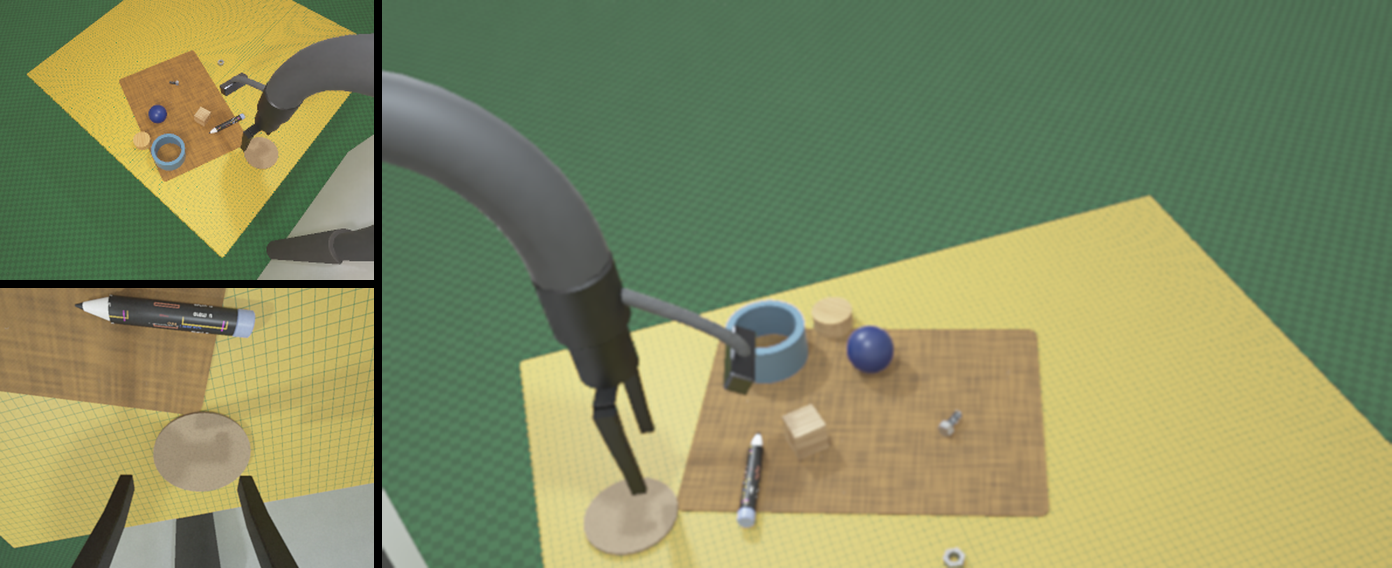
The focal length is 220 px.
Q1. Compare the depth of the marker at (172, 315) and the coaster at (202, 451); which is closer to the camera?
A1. The marker

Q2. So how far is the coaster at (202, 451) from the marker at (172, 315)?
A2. About 4.9in

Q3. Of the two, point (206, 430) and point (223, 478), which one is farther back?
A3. Point (223, 478)

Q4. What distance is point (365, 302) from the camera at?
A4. About 6.2in

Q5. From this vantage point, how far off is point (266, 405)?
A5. About 7.8in

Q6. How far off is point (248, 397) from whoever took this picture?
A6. About 7.6in

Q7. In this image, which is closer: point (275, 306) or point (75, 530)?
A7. Point (275, 306)

